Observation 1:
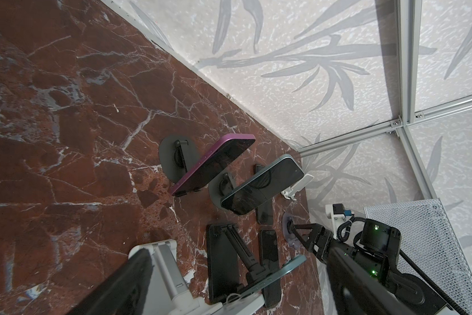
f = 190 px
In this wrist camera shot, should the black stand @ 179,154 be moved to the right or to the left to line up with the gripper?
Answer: right
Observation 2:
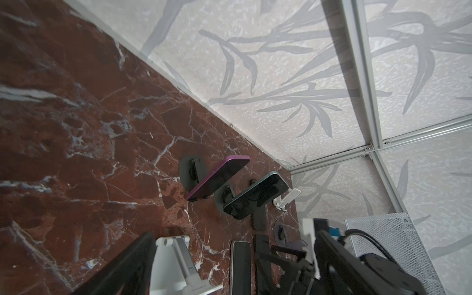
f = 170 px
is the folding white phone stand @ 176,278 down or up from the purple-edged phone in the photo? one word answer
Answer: down
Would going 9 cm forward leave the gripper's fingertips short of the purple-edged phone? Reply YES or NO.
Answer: YES.
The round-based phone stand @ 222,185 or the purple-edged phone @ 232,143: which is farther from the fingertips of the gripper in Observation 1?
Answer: round-based phone stand
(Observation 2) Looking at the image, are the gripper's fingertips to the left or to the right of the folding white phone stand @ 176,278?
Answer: right
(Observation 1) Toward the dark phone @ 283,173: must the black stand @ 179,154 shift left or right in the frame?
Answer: right
